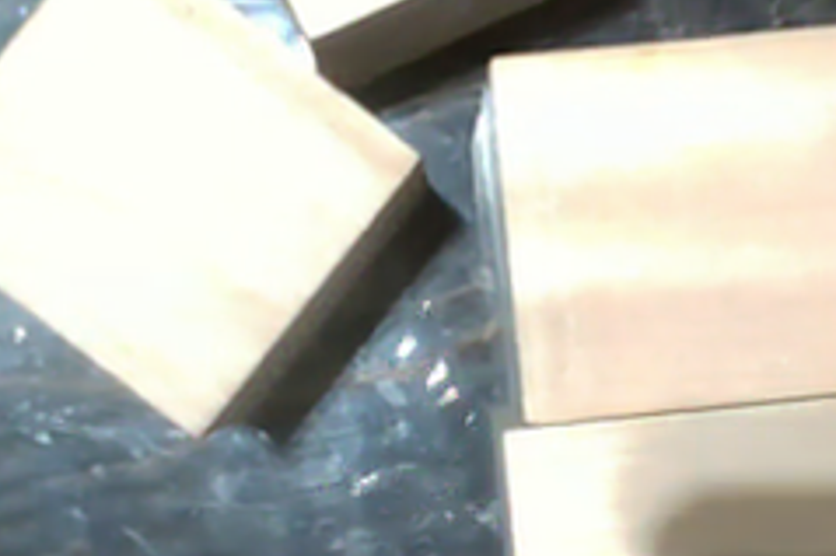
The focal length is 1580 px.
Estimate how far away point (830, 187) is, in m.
0.270
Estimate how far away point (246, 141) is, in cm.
26.3
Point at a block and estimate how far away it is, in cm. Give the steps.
Pixel: (155, 180)
Opposite edges: (1, 59), (323, 312)
Span in the image = √((323 − 1)² + (312 − 59)²) = 410 px
True span ≈ 6.7 cm
Depth = focal length × true span / span in the image = 1580 × 6.7 / 410 = 25.8 cm
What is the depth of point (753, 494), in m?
0.274
